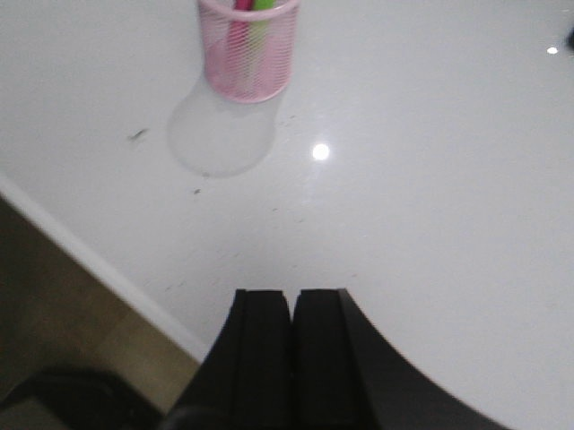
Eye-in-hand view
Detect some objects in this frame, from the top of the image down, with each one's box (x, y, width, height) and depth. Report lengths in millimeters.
pink mesh pen holder: [197, 0, 103, 103]; 344 mm
green pen: [245, 0, 30, 87]; 323 mm

